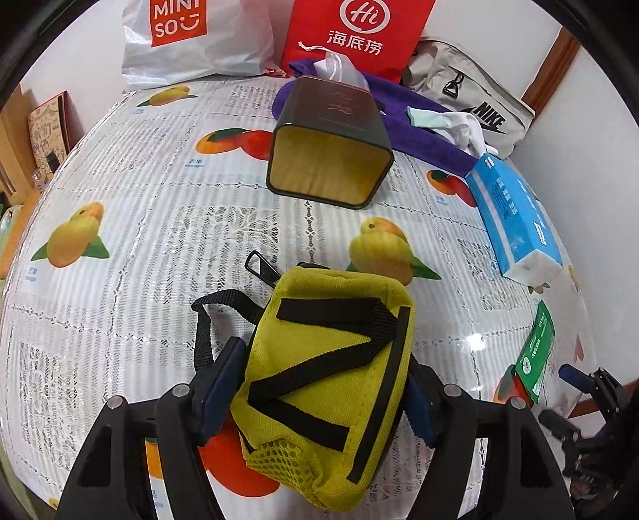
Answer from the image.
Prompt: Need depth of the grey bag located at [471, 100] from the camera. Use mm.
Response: Roughly 314 mm

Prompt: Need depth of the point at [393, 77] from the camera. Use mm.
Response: Roughly 332 mm

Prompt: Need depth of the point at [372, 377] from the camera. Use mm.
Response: Roughly 86 mm

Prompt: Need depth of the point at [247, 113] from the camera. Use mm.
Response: Roughly 226 mm

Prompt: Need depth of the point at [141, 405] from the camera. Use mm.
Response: Roughly 64 mm

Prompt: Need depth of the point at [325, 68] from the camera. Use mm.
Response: Roughly 220 mm

